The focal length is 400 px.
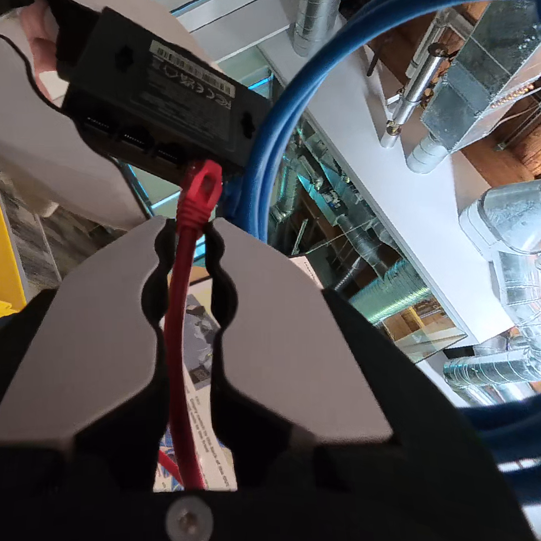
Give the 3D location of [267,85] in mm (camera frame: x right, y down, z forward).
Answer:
(-97, -2226, 4731)

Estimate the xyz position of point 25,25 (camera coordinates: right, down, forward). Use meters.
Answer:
(-0.114, -0.114, 0.160)

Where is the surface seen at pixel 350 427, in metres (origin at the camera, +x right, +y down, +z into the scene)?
(0.012, 0.025, 0.071)

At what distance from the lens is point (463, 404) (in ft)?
13.191

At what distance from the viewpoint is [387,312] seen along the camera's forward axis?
209.24 inches

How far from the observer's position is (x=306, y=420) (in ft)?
0.233

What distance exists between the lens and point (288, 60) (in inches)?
135.47

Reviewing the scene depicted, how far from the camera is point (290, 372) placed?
0.257 feet

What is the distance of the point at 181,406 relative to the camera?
11.5cm

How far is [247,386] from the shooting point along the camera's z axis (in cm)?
7.4

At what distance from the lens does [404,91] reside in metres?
2.727

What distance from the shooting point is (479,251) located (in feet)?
10.121
